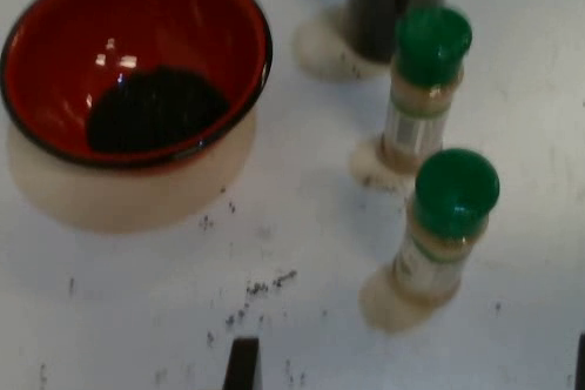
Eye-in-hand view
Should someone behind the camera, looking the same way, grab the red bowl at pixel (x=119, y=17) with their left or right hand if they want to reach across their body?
right
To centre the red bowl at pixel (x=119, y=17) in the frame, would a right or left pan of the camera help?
left
